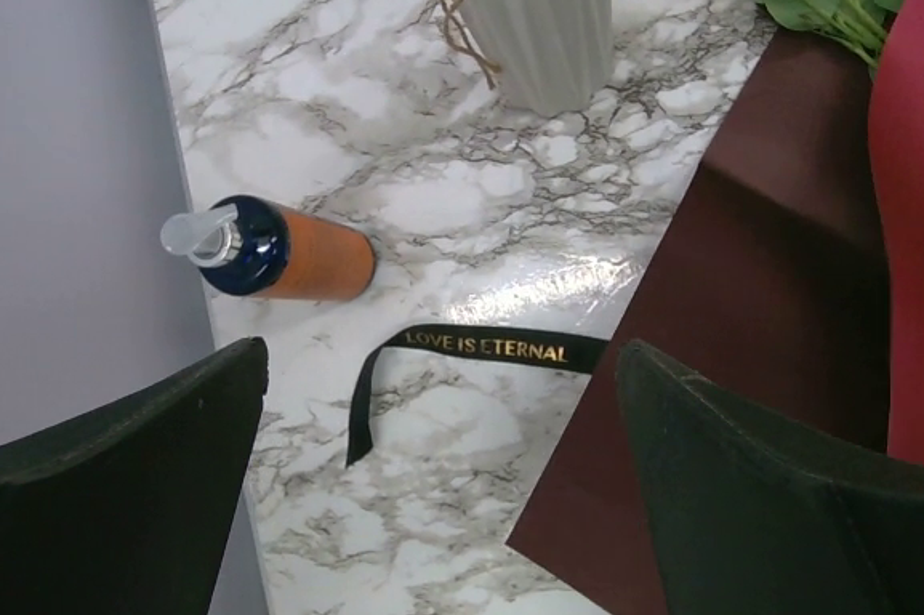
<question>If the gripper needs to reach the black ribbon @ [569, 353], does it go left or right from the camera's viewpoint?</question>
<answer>right</answer>
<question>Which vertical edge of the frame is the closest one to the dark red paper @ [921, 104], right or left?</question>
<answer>right</answer>
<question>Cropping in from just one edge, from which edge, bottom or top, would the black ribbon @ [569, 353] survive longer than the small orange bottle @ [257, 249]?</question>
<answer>top</answer>
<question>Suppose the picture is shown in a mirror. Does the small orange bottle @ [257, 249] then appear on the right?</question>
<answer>yes</answer>
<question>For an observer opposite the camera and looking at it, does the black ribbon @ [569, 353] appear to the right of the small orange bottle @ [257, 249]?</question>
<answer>no</answer>
